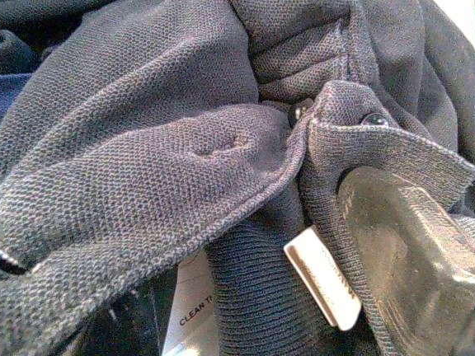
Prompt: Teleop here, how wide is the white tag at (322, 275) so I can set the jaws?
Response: 10 millimetres

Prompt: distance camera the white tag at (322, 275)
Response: 90 millimetres

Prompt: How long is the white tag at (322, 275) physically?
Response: 26 millimetres

